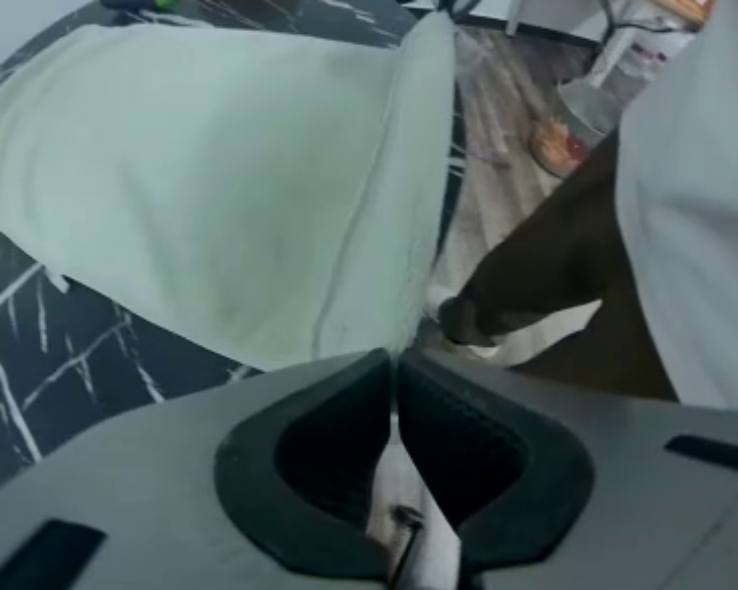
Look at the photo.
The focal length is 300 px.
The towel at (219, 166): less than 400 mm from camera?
Yes

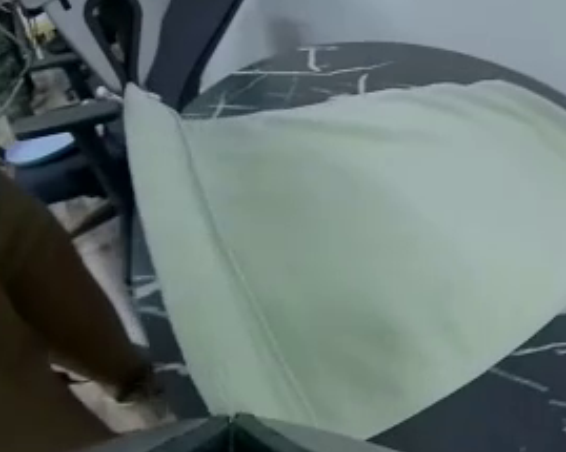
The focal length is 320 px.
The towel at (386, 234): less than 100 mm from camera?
No

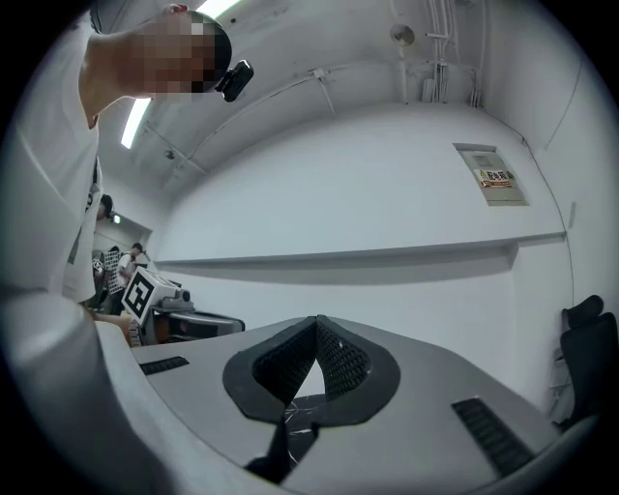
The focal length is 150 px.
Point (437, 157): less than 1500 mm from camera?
Yes

